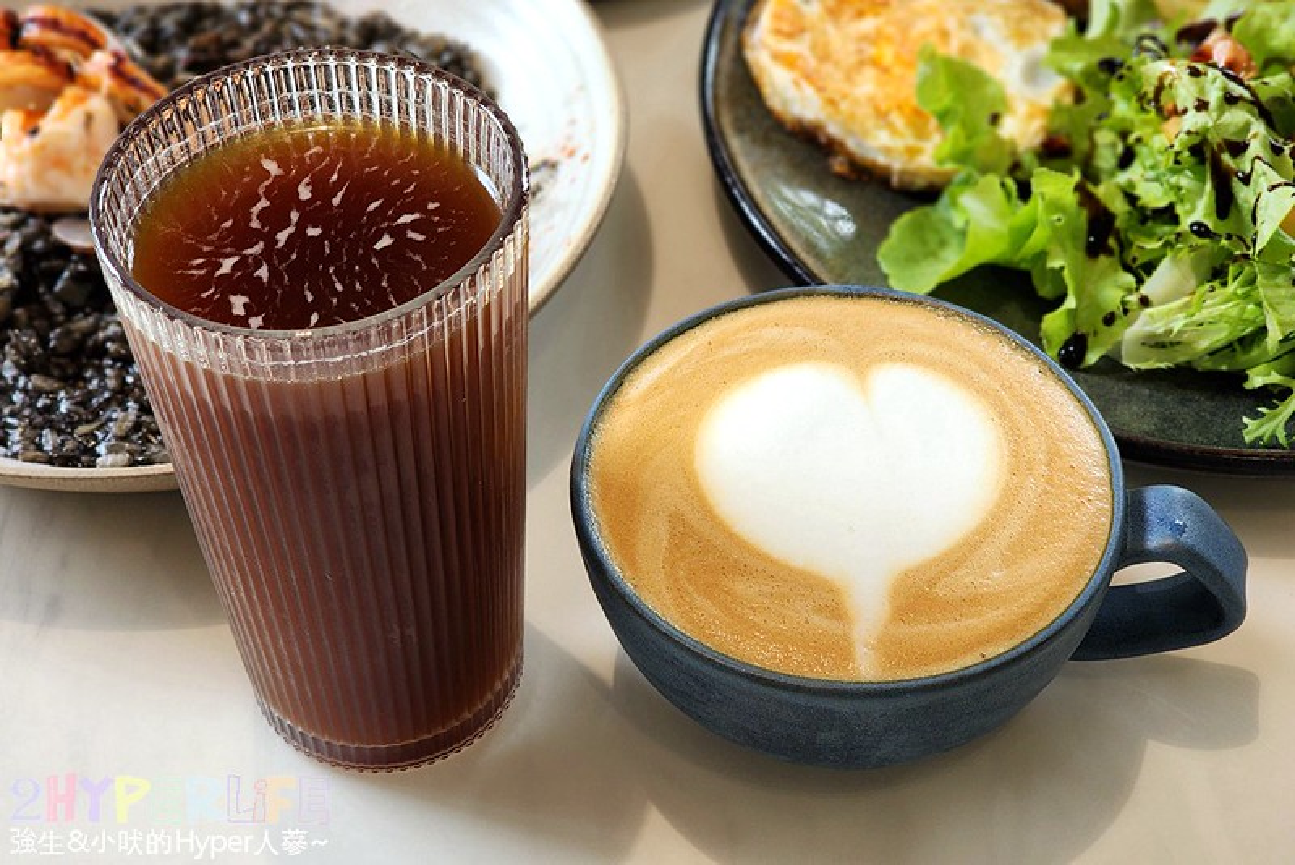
Depth reading at the rim of mug at <837, 684>? Round it.
Answer:
~40cm
Need depth of the latte with heart latte art from the camera. Round it.
Answer:
~44cm
What's the distance from my viewpoint to the blue ceramic mug at <917, 690>? Round it.
Answer:
~40cm
What depth would a depth sensor at the camera report for the point at <899, 728>? Round it.
Answer:
~41cm
Ranking the point at <905, 193> and the point at <130, 674> by distance from the camera, which comes out farther?
Answer:
the point at <905, 193>
